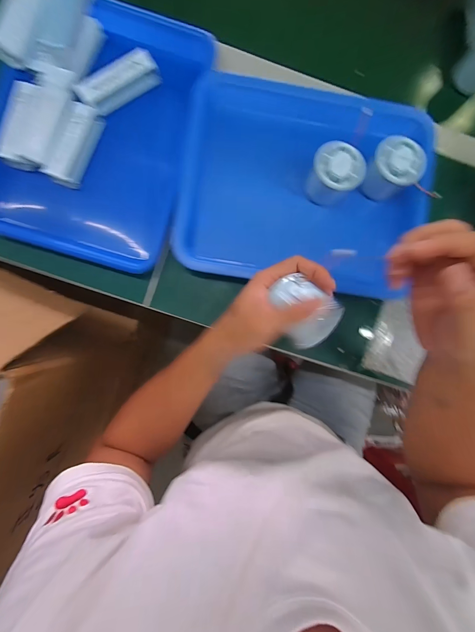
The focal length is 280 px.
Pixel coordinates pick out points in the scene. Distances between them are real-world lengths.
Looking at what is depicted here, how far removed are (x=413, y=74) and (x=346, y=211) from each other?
461 mm

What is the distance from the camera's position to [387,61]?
0.621m

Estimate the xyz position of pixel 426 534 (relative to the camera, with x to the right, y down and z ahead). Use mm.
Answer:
(156, 181, 229)

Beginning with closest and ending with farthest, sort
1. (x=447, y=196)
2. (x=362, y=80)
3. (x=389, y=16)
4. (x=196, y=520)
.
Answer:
(x=196, y=520) → (x=447, y=196) → (x=389, y=16) → (x=362, y=80)

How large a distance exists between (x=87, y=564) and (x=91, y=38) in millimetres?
566

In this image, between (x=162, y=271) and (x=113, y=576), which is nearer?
(x=113, y=576)

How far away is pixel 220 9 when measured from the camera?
2.279 feet

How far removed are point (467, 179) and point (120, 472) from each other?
641mm

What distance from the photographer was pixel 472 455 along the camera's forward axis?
0.289m

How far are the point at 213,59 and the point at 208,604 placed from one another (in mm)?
573

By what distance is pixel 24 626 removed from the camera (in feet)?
0.512

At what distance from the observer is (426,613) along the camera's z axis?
17.1 cm

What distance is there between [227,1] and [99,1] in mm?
523

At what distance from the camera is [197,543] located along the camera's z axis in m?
0.200

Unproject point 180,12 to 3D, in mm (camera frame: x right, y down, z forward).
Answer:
(-143, -757, 689)

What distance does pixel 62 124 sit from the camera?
1.157 ft

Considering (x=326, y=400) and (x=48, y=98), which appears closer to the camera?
(x=48, y=98)

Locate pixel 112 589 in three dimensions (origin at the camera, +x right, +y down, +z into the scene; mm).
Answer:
(-79, 172, 174)

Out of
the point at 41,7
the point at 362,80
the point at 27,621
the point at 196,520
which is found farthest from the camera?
the point at 362,80

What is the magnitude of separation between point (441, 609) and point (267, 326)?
0.221 metres

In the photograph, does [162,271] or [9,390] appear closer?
[9,390]

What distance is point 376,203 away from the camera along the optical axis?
39.8 centimetres

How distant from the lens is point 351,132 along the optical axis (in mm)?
362
